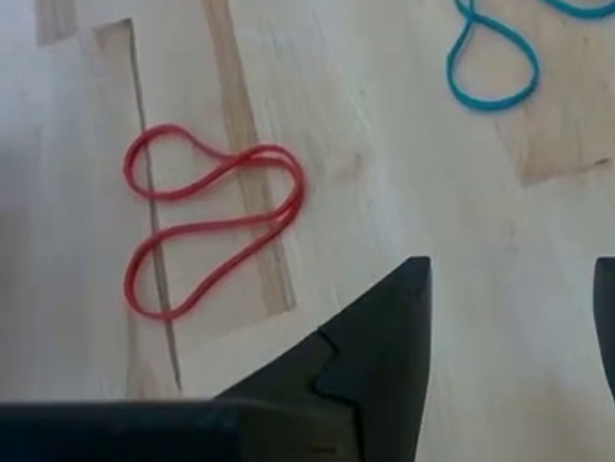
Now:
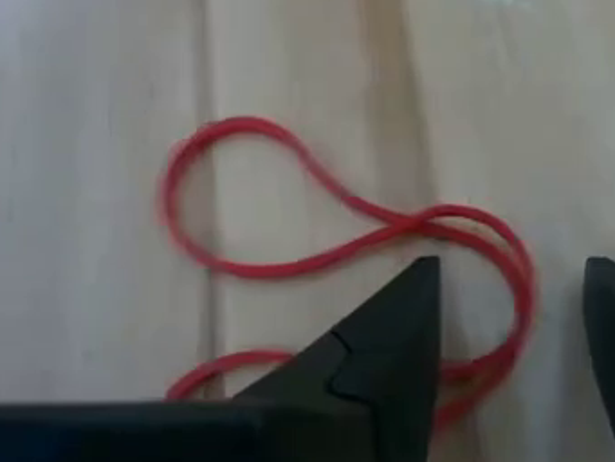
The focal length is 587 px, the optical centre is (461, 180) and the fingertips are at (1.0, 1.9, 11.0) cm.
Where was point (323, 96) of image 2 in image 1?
[200, 108]
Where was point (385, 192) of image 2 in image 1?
[232, 147]
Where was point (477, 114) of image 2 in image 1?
[277, 100]
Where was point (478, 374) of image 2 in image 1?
[279, 219]
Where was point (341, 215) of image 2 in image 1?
[211, 162]
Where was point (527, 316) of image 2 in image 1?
[302, 189]
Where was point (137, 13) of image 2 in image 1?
[104, 88]
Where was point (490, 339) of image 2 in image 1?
[284, 203]
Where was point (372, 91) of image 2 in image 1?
[224, 100]
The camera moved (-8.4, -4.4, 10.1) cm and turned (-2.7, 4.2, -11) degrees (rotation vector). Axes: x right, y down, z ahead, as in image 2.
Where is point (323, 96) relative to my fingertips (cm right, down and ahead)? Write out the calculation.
Match in image 1: (200, 108)
Lens distortion: small
Without the rotation = (200, 108) rotated by (2.7, -4.2, 11) degrees = (167, 22)
Shift in x = 167 - 323 = -156 px
Pixels from centre = 167 - 461 = -294 px
Depth = (focal length × move right - pixels from centre × move ahead) / shift = (587 × (-8.4) - (-294) × 10.1) / (-156) = (-4930.8 - (-2969.4)) / (-156) = -1961.4 / (-156) = 12.6 cm
Right of the camera = (x - centre x) × depth / focal length = (323 - 461) × 12.6 / 587 = -3.0 cm
Down from the camera = (y - centre y) × depth / focal length = (96 - 180) × 12.6 / 587 = -1.8 cm
Offset = (right, down, depth) - fingertips = (-3.0, -1.8, 12.6) - (1.0, 1.9, 11.0) = (-4.0, -3.7, 1.6) cm
Would the fingertips close on that exact spot? no
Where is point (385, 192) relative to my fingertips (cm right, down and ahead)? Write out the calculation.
Match in image 1: (232, 147)
Lens distortion: small
Without the rotation = (232, 147) rotated by (2.7, -4.2, 11) degrees = (193, 69)
Shift in x = 193 - 385 = -192 px
Pixels from centre = 193 - 461 = -268 px
Depth = (focal length × move right - pixels from centre × move ahead) / shift = (587 × (-8.4) - (-268) × 10.1) / (-192) = (-4930.8 - (-2706.8)) / (-192) = -2224 / (-192) = 11.6 cm
Right of the camera = (x - centre x) × depth / focal length = (385 - 461) × 11.6 / 587 = -1.5 cm
Down from the camera = (y - centre y) × depth / focal length = (192 - 180) × 11.6 / 587 = 0.2 cm
Offset = (right, down, depth) - fingertips = (-1.5, 0.2, 11.6) - (1.0, 1.9, 11.0) = (-2.5, -1.7, 0.6) cm
Would the fingertips close on that exact spot? maybe
